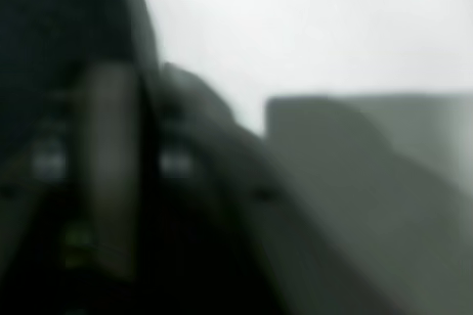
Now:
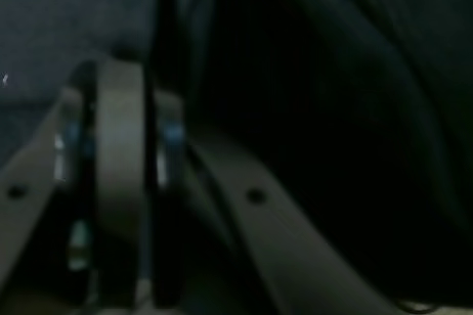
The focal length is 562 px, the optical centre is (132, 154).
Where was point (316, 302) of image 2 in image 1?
on the gripper
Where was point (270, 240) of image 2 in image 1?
on the gripper
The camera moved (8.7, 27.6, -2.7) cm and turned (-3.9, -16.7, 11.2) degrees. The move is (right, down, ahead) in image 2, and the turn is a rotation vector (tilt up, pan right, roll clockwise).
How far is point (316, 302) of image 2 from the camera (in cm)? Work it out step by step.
Same point in image 1: it moves with the camera, so can't triangulate
Depth ~ 6.4 cm
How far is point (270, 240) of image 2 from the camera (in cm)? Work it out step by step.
Same point in image 1: it moves with the camera, so can't triangulate
Depth ~ 7.3 cm
